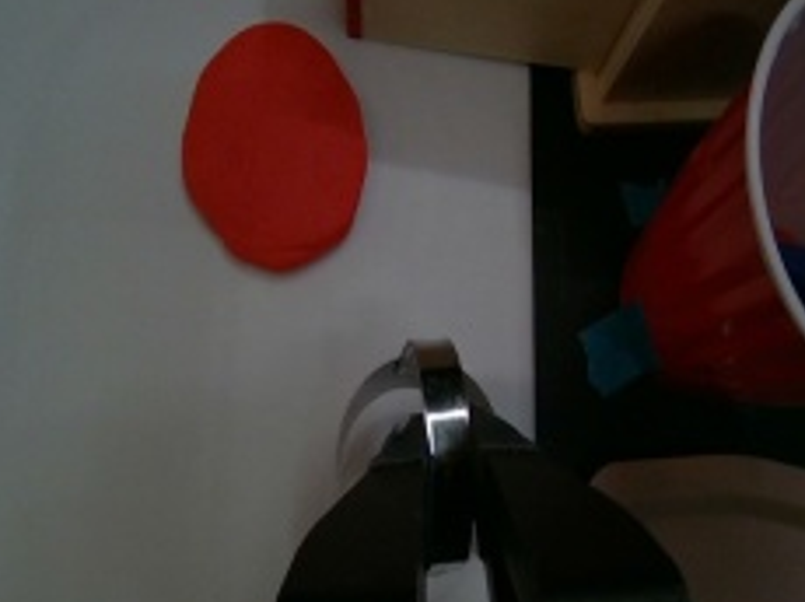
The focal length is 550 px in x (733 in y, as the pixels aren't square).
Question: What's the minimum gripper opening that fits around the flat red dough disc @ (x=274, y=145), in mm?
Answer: about 76 millimetres

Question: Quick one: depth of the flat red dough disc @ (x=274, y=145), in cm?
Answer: about 22.8 centimetres

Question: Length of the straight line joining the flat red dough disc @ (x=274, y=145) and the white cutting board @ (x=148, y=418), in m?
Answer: about 0.098 metres

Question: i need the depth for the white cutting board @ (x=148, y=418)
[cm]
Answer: about 21.9 centimetres

